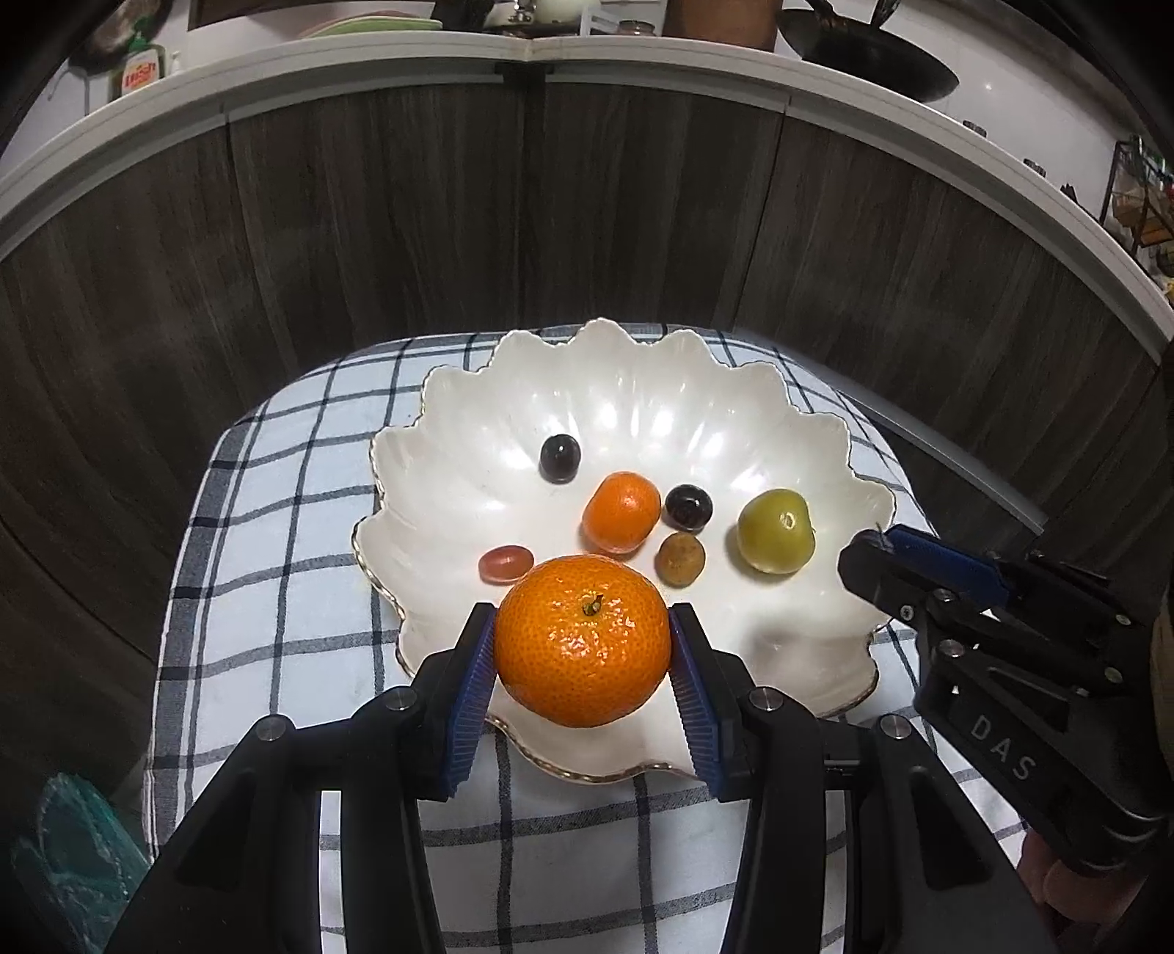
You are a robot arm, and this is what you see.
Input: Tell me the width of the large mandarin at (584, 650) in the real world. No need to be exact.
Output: 4 centimetres or so.
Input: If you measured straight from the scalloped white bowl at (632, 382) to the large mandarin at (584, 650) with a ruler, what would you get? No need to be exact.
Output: It comes to 24 centimetres.
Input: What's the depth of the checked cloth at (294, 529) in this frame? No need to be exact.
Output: Roughly 25 centimetres.
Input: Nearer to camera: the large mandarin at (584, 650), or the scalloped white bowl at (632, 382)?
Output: I'd say the large mandarin.
